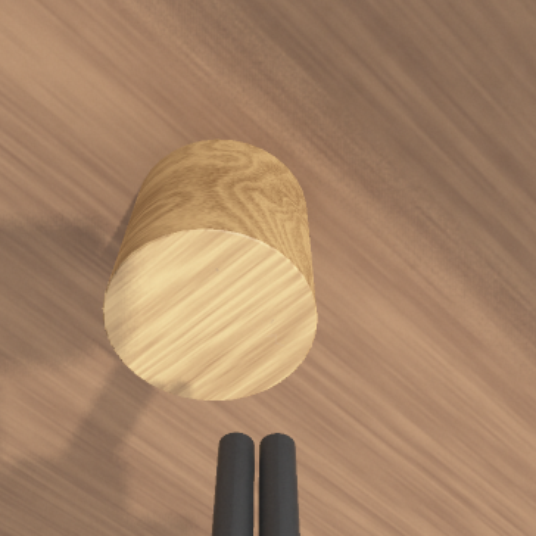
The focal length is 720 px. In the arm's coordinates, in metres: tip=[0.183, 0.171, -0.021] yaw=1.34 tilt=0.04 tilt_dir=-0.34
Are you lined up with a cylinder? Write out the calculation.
Cylinder: pixel (214, 274)
Spot straight below the gripper: (260, 253)
Offset right in the image ≈ -0.011 m
Offset up in the image ≈ -0.006 m
Image right, in the arm's axes = (cos(yaw), sin(yaw)) = (cos(1.34), sin(1.34)) = (0.229, 0.973)
Image up, in the arm's axes = (-sin(yaw), cos(yaw)) = (-0.973, 0.229)
Move = offset right × image right + offset up × image up = -0.011 × (0.229, 0.973) + (-0.006) × (-0.973, 0.229) = (0.003, -0.012) m
New position = tip + move = (0.183, 0.171) + (0.003, -0.012) = (0.186, 0.159) m
Distance to move = √(0.003² + (-0.012)²) = 0.012 m
Lined up (within 0.02 m)? 0.012 < 0.02, so yes
